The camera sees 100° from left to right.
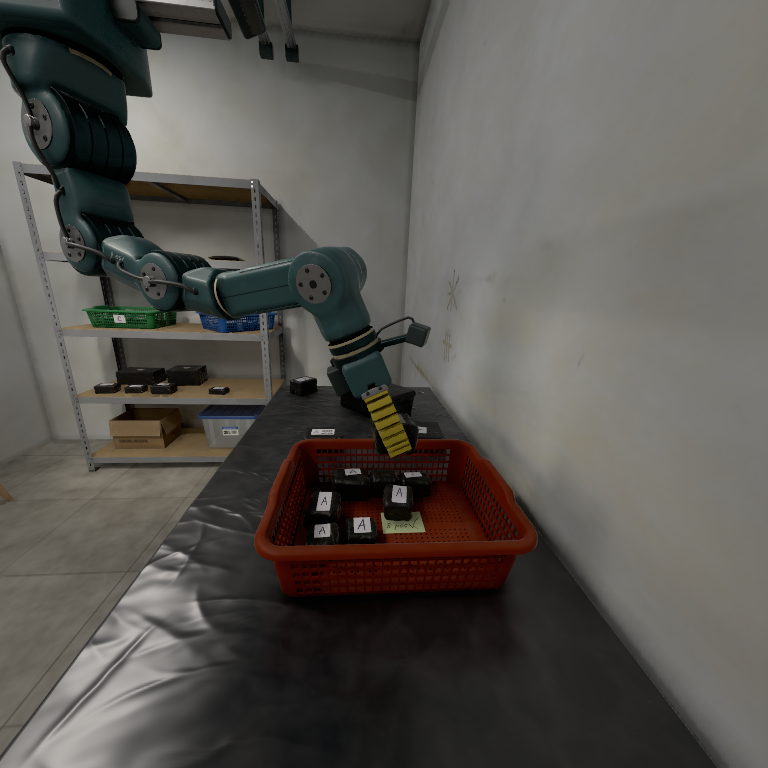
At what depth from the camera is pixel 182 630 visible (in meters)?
0.409

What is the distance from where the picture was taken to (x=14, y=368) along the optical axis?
2.117 metres

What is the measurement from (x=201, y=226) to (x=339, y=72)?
1263mm

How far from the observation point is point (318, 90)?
1.940 m

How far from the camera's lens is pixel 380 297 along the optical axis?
2.317m

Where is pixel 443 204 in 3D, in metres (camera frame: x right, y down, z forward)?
(0.251, -0.758, 1.352)

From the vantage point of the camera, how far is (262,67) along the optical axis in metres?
1.886

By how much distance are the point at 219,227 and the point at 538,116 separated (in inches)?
81.41

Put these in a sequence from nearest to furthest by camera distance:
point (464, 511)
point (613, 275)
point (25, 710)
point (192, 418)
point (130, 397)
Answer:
point (613, 275) → point (464, 511) → point (25, 710) → point (130, 397) → point (192, 418)

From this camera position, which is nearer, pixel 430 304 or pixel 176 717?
pixel 176 717

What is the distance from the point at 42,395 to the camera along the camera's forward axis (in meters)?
2.306

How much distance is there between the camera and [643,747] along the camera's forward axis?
0.320 metres

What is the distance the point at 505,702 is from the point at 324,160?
8.232 feet

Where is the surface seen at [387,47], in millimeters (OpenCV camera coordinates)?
(21, -2008, 1910)

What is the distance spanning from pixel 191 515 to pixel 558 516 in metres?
0.680

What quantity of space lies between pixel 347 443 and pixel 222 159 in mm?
2208

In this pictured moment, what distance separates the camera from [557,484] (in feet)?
1.889

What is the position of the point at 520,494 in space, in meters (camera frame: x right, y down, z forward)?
(0.299, 0.242, 0.702)

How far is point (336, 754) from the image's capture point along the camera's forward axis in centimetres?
30.5

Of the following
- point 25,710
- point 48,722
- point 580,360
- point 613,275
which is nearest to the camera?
point 48,722

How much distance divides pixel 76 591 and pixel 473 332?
1785 mm

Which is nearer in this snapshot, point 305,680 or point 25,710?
point 305,680

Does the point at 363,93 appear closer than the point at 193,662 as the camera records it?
No
